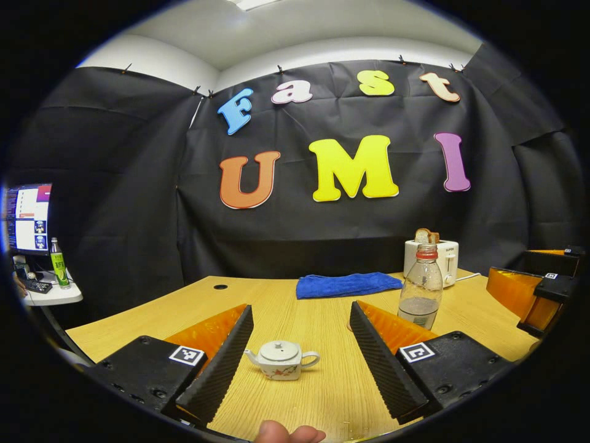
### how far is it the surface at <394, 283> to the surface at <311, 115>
89.7cm

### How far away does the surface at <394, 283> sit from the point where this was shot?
55.5cm

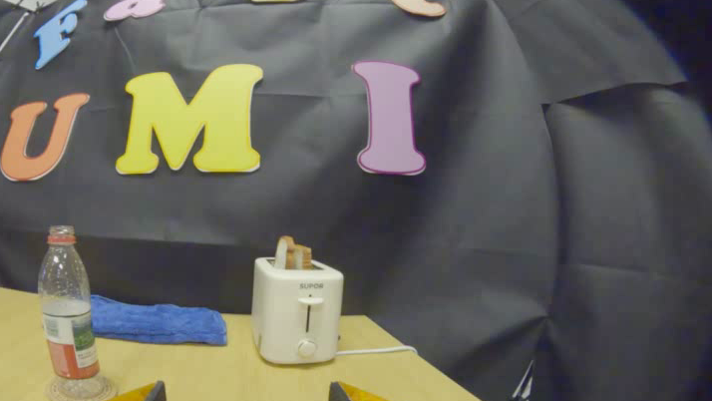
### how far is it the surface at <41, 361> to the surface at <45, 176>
64.3cm

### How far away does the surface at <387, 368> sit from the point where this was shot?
46.3cm

